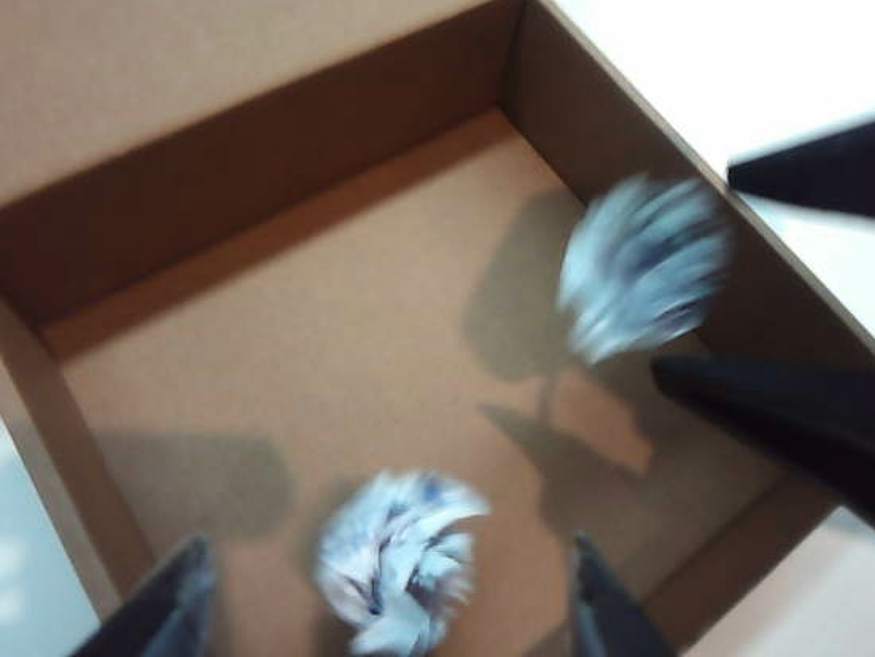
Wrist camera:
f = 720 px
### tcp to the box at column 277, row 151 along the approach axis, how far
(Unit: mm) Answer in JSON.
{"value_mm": 169}

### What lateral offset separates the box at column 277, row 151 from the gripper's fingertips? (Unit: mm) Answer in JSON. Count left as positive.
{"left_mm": 54}

